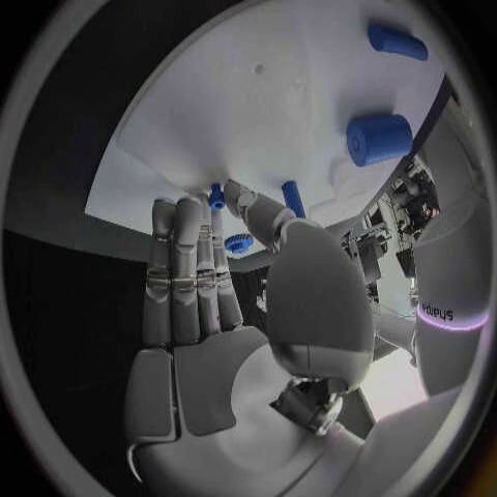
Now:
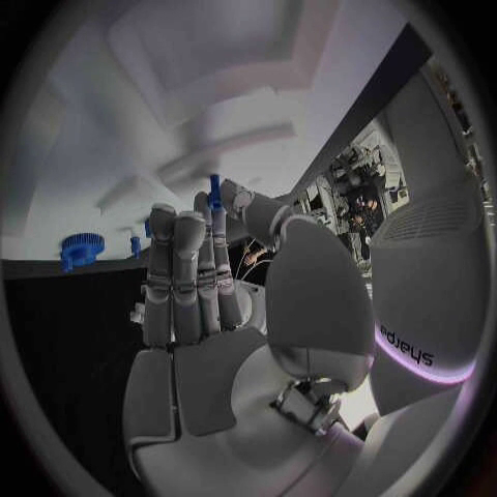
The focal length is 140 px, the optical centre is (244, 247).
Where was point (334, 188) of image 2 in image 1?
[394, 201]
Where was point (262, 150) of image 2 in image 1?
[352, 199]
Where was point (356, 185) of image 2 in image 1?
[415, 195]
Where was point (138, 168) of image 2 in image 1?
[306, 206]
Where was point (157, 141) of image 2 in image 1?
[319, 198]
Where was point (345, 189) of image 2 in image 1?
[404, 201]
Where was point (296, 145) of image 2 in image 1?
[366, 193]
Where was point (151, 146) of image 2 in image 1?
[316, 199]
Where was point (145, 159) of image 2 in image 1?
[311, 203]
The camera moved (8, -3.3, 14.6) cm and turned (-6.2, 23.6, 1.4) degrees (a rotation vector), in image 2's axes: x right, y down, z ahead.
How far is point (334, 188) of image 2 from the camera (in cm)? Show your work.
Same point in image 1: (394, 201)
Lens distortion: too large to triangulate
Depth ≈ 203.1 cm
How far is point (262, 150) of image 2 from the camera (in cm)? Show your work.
Same point in image 1: (352, 199)
Lens distortion: too large to triangulate
Depth ≈ 10.4 cm
